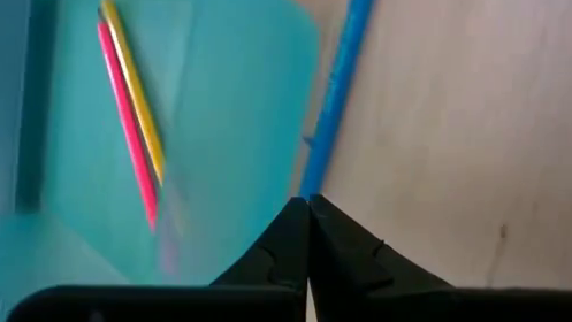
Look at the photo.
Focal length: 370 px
Query: Which is nearest the camera out of the point at (98, 31) and the point at (396, 221)?
Result: The point at (396, 221)
Query: From the camera, how far is the point at (338, 5)? Use millimetres.
Result: ~126 millimeters
Query: I want to know how far the point at (38, 158) is from the camera. Use millimetres.
Result: ~276 millimeters
